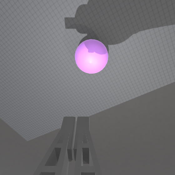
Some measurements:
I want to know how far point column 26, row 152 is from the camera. roughly 207.7 cm
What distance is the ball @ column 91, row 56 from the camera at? roughly 22.5 cm
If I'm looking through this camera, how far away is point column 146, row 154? roughly 187.9 cm
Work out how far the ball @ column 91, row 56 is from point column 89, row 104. roughly 17.0 cm
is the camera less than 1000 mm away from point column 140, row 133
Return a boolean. false
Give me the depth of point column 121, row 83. roughly 32.0 cm
